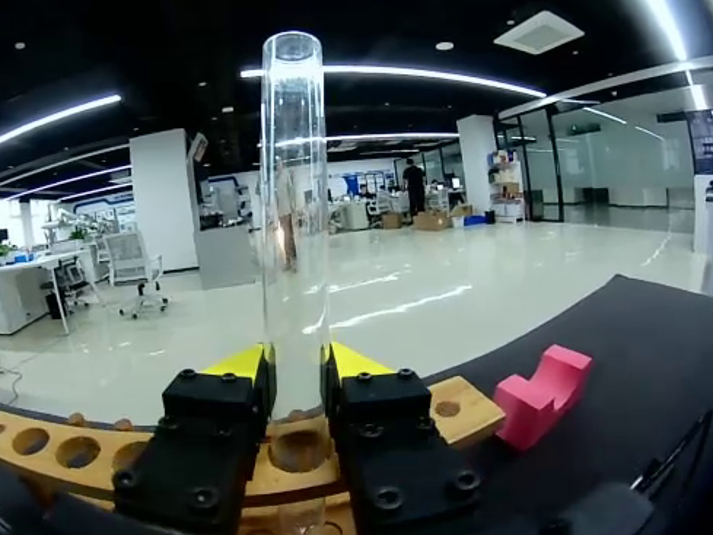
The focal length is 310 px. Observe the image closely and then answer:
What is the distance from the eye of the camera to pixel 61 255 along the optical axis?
7.249 ft

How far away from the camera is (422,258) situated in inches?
157.60

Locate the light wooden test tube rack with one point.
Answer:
[50, 451]

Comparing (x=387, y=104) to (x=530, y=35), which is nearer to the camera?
(x=530, y=35)

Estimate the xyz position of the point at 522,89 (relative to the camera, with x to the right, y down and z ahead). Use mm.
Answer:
(3153, -3015, 4282)

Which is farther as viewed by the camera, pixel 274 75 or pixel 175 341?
pixel 175 341

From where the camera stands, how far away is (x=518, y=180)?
17.652ft

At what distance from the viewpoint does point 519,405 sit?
0.530ft

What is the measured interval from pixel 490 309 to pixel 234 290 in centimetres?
267.1

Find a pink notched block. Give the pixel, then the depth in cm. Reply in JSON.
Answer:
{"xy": [541, 394], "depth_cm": 16.1}

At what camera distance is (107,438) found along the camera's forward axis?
0.254 ft

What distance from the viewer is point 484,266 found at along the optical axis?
3.369 metres

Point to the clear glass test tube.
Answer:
(292, 216)

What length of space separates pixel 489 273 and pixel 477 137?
386.6 centimetres

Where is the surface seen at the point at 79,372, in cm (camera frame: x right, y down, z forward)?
(-180.2, 79.8, 136.1)

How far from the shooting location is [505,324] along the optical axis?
6.587 ft

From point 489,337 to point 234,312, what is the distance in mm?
2159

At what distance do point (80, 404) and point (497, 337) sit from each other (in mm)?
2557

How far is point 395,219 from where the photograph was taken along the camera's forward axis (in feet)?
19.474

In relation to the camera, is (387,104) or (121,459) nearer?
(121,459)
